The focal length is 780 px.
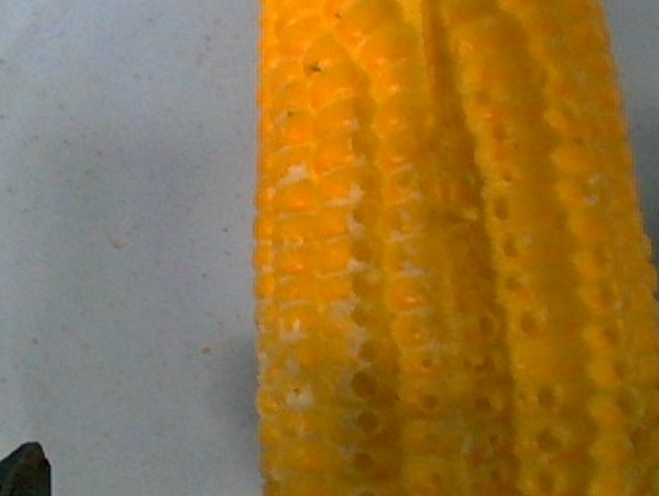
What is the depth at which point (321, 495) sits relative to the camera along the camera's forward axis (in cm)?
8.0

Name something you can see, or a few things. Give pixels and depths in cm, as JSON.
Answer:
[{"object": "cob", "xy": [459, 337], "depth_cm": 7.9}]

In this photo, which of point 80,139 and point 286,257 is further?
point 80,139

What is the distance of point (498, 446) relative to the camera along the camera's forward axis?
77mm

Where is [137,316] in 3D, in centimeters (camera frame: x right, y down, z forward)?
(-3.2, 1.1, 12.6)

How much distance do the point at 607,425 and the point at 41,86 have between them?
10.3cm

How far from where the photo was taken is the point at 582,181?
0.274 feet

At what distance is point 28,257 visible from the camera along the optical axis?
12.8cm

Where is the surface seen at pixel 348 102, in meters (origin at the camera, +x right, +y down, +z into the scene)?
(0.002, -0.016, 0.086)

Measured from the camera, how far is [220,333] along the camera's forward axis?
0.125 metres

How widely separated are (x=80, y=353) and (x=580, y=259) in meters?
0.082

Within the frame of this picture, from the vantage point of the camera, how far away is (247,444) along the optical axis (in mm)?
122

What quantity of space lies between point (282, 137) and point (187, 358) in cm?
4.9

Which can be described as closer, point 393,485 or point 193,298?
point 393,485

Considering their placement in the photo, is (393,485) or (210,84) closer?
(393,485)

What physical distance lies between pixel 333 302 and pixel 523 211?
2.2cm

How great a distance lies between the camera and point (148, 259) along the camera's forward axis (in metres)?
0.127

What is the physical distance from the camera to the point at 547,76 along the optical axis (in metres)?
0.086
